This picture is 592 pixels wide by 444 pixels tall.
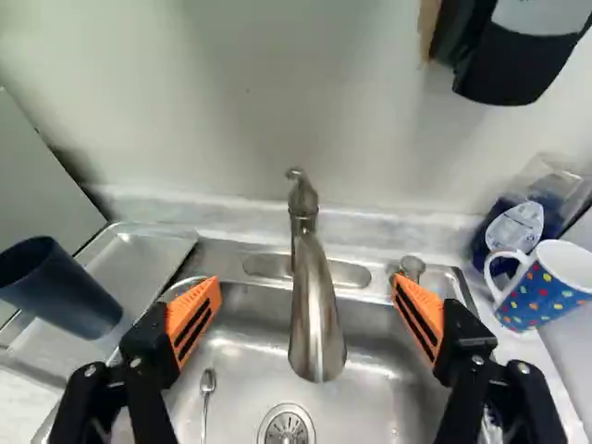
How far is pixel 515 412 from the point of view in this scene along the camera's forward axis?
0.094 metres

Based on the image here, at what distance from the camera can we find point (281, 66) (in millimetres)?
308

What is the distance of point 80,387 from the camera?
9.1 cm

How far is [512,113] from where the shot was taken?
30.2 centimetres

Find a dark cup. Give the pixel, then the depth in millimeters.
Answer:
[62,294], 289 millimeters

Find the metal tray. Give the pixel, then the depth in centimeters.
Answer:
[149,263], 47.4 centimeters

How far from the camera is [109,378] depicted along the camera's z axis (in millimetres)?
102

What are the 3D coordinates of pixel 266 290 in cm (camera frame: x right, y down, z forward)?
(-7.6, 12.1, 44.4)

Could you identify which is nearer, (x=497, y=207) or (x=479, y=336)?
(x=479, y=336)

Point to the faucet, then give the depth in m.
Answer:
(315, 319), 0.185 m

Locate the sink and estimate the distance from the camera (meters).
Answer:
(242,365), 0.515 meters

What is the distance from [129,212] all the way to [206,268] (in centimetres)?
26.8

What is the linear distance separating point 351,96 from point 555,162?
1.096 ft

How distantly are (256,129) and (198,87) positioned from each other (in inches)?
4.15

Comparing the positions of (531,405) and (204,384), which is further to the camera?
(204,384)

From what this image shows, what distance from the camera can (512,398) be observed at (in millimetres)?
96

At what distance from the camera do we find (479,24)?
7.39 inches

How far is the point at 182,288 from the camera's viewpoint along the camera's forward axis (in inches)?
17.53

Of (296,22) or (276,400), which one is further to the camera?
(276,400)

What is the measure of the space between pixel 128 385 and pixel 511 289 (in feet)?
1.526

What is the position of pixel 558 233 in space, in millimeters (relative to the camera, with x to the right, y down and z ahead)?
(374, 4, 316)

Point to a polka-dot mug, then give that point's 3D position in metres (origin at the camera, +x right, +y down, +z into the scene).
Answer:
(544, 281), at (0.314, 0.067, 0.282)
